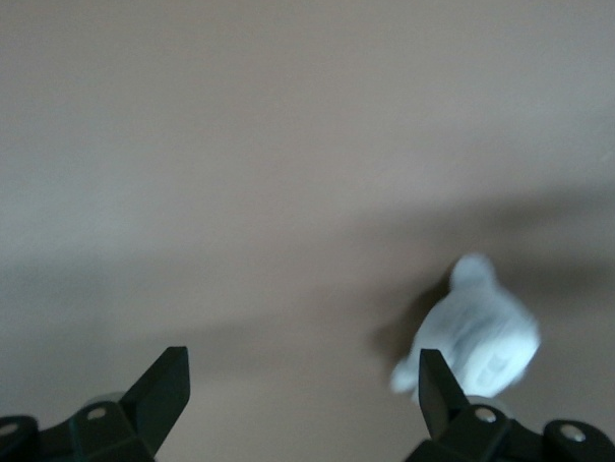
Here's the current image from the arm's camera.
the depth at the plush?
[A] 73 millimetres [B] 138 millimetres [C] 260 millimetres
[C] 260 millimetres
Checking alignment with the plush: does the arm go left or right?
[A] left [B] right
[B] right
